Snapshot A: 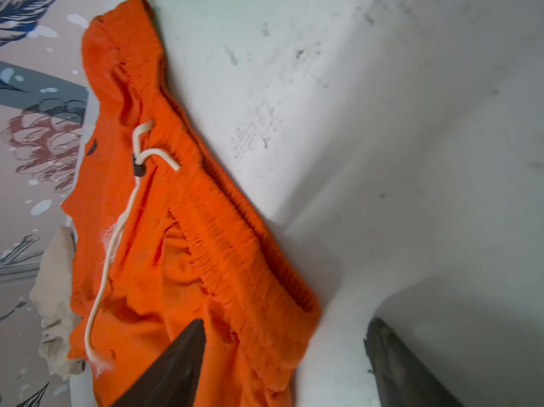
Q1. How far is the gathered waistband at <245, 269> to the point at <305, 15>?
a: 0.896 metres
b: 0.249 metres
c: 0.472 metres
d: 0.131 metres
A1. d

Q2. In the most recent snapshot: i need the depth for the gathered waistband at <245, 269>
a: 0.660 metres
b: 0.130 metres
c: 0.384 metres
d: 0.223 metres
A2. b

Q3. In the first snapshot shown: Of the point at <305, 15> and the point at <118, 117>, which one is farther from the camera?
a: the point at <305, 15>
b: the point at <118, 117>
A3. b

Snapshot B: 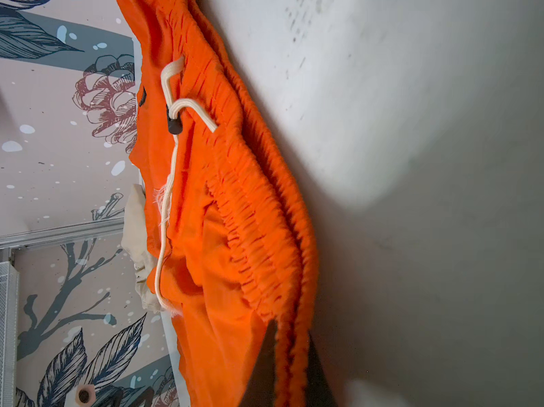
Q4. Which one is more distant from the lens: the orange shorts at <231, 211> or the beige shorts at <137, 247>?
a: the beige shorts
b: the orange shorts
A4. a

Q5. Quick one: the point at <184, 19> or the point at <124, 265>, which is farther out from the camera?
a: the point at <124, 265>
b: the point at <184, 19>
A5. a

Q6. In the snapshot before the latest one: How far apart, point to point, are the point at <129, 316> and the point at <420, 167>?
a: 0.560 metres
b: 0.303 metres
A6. b

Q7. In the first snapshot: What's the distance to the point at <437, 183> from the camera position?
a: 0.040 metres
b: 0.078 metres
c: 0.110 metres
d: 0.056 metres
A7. b

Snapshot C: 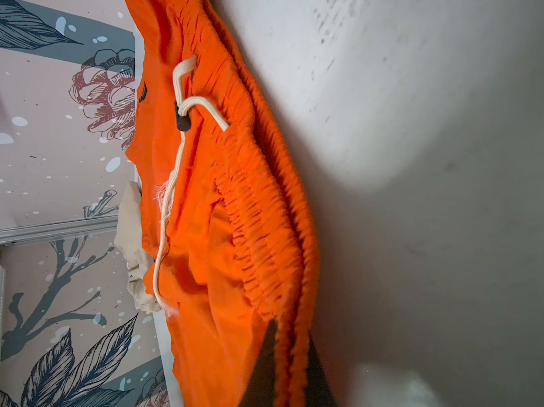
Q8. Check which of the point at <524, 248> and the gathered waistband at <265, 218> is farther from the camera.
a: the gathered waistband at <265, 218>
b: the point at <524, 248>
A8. a

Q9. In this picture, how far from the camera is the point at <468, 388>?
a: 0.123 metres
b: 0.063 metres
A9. b

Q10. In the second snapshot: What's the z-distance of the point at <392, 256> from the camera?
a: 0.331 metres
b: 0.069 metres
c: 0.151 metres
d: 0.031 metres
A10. b

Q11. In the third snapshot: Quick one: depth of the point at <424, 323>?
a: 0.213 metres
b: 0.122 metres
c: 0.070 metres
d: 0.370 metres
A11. c

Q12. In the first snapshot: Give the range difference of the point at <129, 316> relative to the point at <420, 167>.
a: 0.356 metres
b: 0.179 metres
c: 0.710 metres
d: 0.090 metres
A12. b

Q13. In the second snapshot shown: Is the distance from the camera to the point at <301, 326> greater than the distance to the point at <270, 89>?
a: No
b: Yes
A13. a

